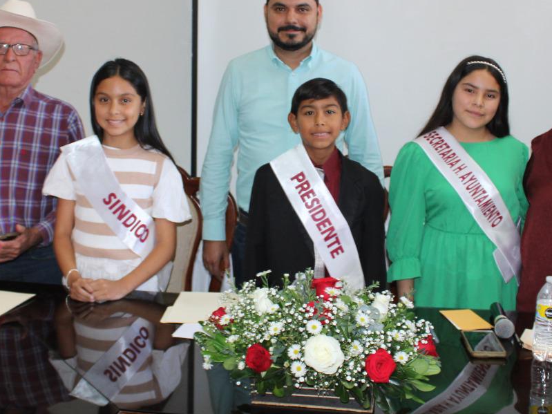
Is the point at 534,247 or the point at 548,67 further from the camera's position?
the point at 548,67

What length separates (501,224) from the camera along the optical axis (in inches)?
89.6

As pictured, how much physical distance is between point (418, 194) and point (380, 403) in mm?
938

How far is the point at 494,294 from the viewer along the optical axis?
231 cm

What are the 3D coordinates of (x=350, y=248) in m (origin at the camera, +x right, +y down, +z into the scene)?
(0.23, 0.12, 2.25)

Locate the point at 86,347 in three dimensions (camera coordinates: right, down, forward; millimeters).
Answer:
(-446, 330, 1773)

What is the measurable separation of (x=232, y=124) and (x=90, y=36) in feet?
4.64

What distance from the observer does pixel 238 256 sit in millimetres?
2884

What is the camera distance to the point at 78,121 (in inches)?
104

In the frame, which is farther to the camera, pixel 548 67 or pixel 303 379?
pixel 548 67

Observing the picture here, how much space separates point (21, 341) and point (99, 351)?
20cm

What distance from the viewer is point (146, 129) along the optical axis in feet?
7.72

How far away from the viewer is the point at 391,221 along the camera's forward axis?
7.79 feet

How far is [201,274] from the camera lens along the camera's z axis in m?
3.72

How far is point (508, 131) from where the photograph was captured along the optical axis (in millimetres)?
2376

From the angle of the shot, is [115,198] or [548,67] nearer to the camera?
[115,198]

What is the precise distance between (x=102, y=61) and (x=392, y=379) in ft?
9.54

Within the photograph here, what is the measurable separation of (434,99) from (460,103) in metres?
1.24

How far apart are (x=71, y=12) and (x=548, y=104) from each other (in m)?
2.49

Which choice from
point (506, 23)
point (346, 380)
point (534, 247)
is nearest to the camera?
point (346, 380)

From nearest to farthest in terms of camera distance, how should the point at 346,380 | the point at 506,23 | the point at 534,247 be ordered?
the point at 346,380 < the point at 534,247 < the point at 506,23

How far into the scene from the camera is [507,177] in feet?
7.51

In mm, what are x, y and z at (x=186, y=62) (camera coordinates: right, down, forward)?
(-471, -757, 3821)
